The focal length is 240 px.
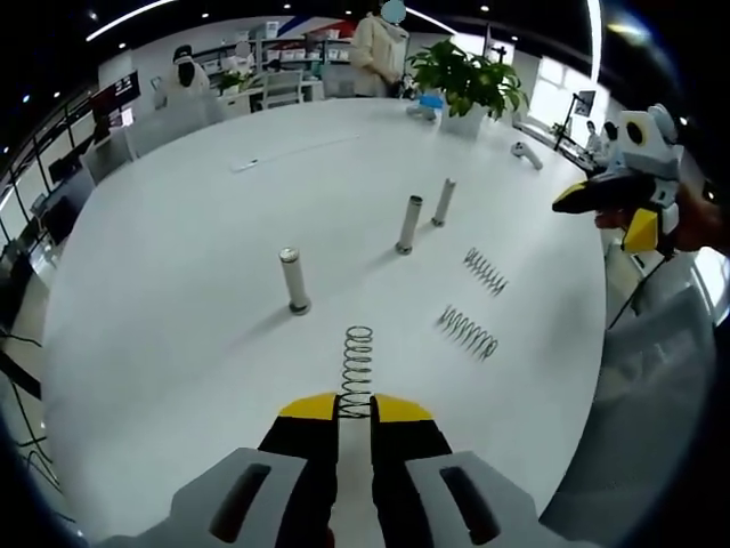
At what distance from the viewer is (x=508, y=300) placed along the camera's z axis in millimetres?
205

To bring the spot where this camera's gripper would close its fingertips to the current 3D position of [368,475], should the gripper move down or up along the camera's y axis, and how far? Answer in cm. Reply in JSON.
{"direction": "down", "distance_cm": 5.8}

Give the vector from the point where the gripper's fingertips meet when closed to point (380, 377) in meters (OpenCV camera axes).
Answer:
(0.011, 0.005, 0.040)

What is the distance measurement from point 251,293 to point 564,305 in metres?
0.333

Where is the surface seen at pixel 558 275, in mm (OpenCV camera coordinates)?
(262, -12, 236)

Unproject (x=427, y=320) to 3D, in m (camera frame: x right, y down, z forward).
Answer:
(0.055, 0.029, 0.187)

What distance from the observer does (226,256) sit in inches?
8.57

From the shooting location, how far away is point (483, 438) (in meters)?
0.126

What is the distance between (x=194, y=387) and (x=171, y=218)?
258 mm

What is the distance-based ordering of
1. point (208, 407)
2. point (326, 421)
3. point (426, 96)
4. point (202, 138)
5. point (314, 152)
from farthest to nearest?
point (426, 96) > point (202, 138) > point (314, 152) > point (208, 407) > point (326, 421)

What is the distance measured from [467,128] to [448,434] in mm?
823

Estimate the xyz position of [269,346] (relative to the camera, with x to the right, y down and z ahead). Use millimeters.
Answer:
(-65, 45, 164)

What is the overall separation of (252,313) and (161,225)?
9.21 inches

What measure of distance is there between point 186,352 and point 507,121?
3795mm

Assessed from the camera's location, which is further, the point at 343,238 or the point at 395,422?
the point at 343,238

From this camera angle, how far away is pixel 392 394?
148 millimetres

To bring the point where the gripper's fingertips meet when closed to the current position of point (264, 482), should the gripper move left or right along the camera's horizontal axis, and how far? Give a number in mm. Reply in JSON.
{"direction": "left", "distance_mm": 29}

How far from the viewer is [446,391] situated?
0.493ft

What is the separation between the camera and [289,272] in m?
0.147

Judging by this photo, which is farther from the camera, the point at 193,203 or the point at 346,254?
the point at 193,203

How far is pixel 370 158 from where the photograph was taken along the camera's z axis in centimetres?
38.9

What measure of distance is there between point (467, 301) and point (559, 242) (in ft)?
0.845

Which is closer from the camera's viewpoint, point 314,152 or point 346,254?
point 346,254

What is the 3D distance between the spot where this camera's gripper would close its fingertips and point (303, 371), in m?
0.057

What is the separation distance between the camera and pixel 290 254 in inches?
5.57

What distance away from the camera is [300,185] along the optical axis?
310 millimetres

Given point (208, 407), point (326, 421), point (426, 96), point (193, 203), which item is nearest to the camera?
point (326, 421)
